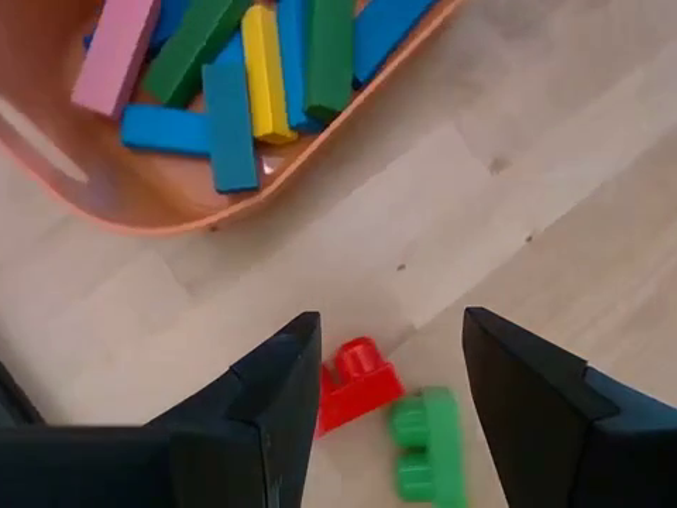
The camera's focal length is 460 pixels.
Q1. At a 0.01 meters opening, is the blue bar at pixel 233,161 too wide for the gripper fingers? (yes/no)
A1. yes

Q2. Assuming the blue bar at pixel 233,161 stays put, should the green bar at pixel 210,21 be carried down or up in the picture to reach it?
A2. down

